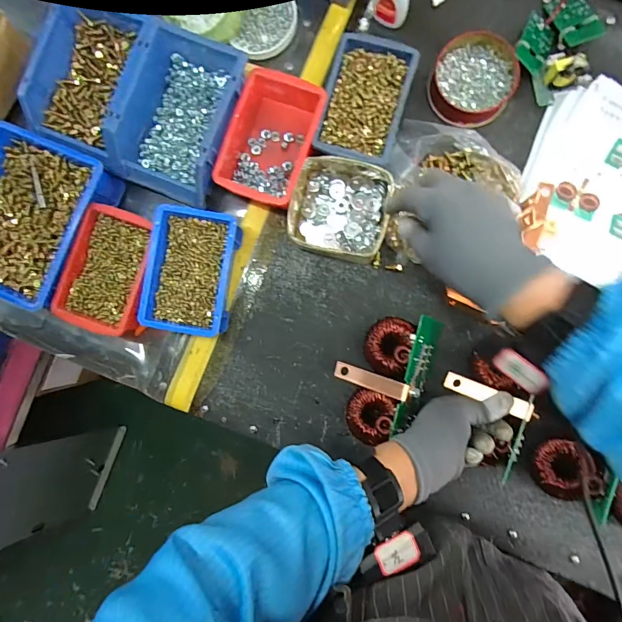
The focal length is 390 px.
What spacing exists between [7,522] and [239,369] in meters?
0.98

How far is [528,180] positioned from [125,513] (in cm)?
138.7

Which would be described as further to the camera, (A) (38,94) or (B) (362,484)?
(A) (38,94)

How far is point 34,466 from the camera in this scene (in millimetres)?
1037

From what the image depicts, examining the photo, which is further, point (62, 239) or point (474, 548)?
point (62, 239)

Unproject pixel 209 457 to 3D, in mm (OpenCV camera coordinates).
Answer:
(-324, 469, 1241)

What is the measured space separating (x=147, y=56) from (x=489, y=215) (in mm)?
431

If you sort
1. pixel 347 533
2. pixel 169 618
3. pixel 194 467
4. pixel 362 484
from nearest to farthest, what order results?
pixel 169 618 → pixel 347 533 → pixel 362 484 → pixel 194 467

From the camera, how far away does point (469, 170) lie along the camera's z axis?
0.48 m

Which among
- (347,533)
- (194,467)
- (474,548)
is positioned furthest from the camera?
(194,467)

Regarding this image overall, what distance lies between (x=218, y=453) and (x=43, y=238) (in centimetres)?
93.7

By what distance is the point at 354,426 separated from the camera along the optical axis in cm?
46.8

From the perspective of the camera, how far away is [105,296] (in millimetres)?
492

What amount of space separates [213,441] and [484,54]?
1186 millimetres

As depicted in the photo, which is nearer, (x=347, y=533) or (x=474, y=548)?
(x=347, y=533)

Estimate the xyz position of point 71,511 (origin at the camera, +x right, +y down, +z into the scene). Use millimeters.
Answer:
(-721, 604, 1170)

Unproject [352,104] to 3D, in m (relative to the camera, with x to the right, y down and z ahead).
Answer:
(0.050, -0.246, 0.463)

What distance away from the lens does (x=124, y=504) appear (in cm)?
123.1

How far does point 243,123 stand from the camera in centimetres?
48.6

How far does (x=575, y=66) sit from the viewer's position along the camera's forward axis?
0.45m

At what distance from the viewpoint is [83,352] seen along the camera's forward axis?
0.52 metres

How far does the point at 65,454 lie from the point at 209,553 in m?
1.10

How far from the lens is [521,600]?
317 millimetres
